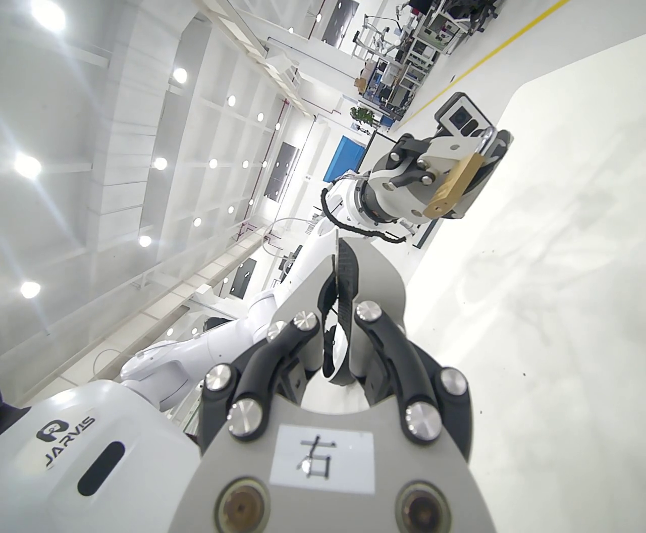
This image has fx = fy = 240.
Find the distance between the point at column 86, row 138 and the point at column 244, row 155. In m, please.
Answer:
From the point at column 86, row 138 to the point at column 244, row 155 it is 3.2 metres.
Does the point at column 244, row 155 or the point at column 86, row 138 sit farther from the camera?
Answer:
Given the point at column 244, row 155 and the point at column 86, row 138, the farther one from the lens is the point at column 244, row 155.
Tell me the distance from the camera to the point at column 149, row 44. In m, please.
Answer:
From the lens, the point at column 149, row 44 is about 2.4 metres away.
